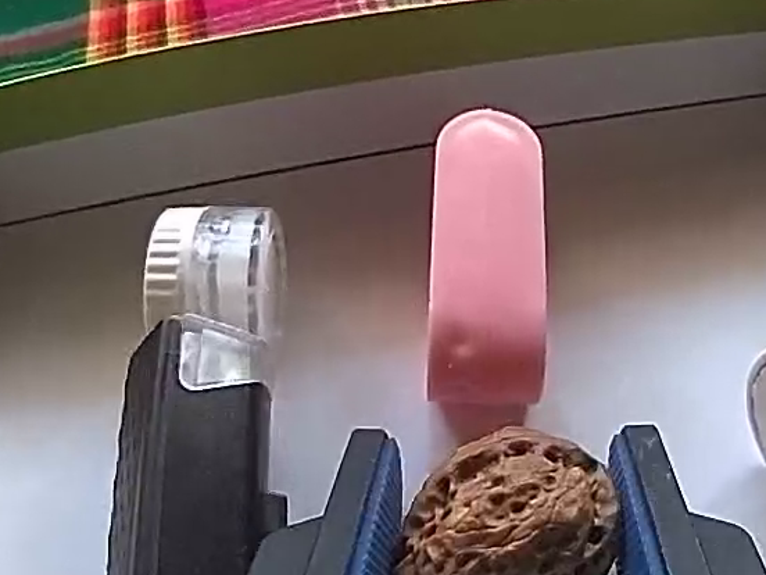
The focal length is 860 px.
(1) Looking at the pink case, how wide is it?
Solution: 0.017 meters
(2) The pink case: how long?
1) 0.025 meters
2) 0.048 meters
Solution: 2
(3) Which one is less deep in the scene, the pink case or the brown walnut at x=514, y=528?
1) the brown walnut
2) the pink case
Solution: 1
